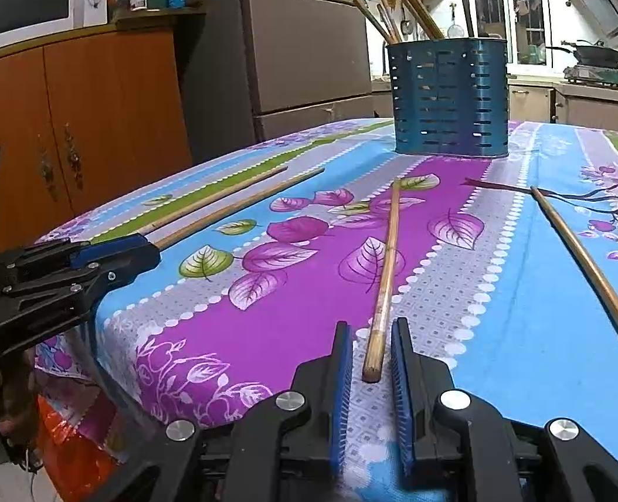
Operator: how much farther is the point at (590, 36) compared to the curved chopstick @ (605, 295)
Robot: around 182.0 cm
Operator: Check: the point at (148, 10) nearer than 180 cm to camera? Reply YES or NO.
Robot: YES
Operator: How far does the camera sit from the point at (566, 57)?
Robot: around 223.8 cm
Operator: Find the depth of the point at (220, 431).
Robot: around 7.6 cm
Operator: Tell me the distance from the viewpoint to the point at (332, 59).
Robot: around 104.5 cm
